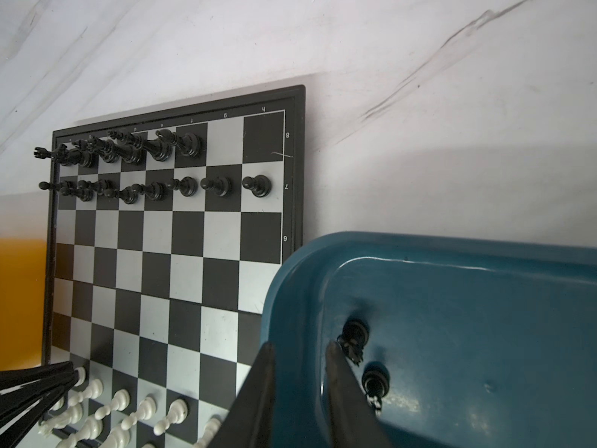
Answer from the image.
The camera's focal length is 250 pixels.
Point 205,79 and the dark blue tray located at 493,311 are 28 centimetres apart.
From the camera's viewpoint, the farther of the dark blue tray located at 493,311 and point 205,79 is point 205,79.
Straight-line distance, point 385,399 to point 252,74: 26 centimetres.
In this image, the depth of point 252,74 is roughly 22 centimetres.
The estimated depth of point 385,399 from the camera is 18 centimetres.
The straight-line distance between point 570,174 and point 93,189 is 37 centimetres.
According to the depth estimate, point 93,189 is 25 centimetres from the camera.
